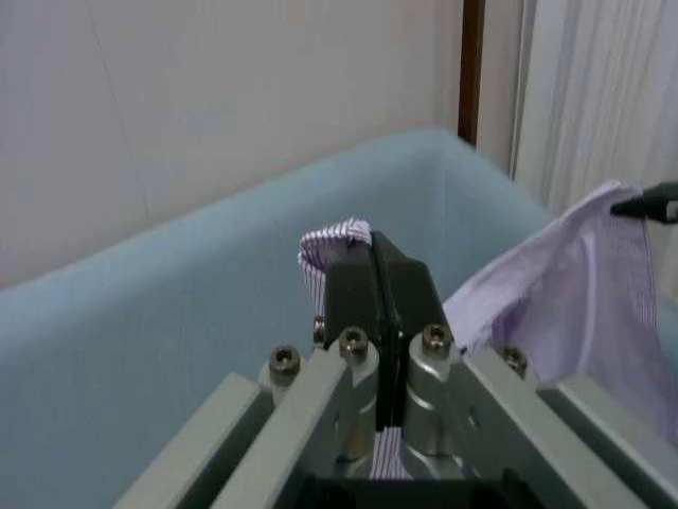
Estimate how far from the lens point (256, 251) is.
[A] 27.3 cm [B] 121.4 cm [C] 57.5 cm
C
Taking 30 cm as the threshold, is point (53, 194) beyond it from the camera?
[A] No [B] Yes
B
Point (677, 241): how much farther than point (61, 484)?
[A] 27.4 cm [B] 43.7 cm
B
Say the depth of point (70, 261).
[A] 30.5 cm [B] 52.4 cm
B
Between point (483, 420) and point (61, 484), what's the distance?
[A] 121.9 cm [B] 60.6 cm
B
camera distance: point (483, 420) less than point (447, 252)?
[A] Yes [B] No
A
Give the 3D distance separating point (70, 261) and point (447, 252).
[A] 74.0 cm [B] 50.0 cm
A
